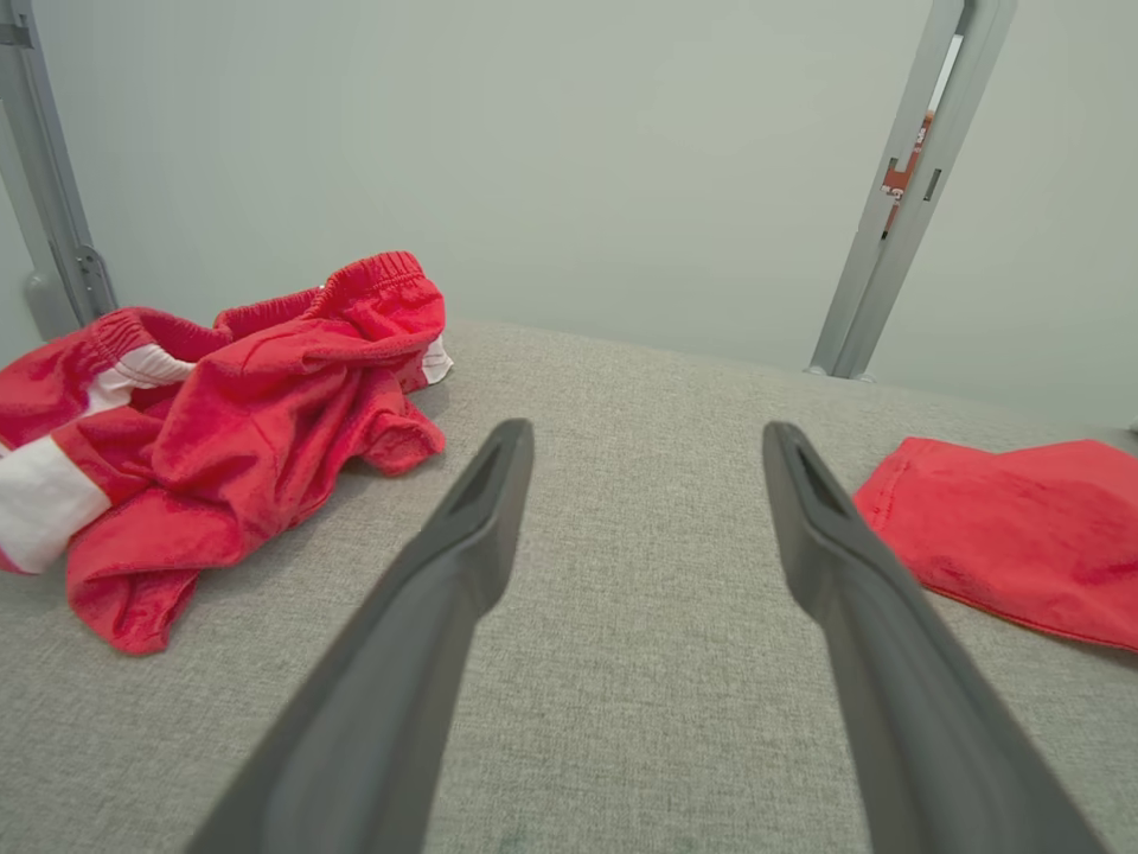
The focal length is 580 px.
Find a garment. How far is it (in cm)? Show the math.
Location: (152, 443)
Edges: (126, 309), (283, 529)
Size in the image = sqrt((283 - 126)^2 + (529 - 309)^2) = 270 px
True size: about 10.2 cm
Depth = focal length * true size / size in the image = 580 * 10.2 / 270 = 21.9 cm
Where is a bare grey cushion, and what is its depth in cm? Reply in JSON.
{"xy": [647, 737], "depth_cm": 18.9}
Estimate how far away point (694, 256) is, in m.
0.700
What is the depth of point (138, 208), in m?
0.710
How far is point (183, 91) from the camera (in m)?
0.637
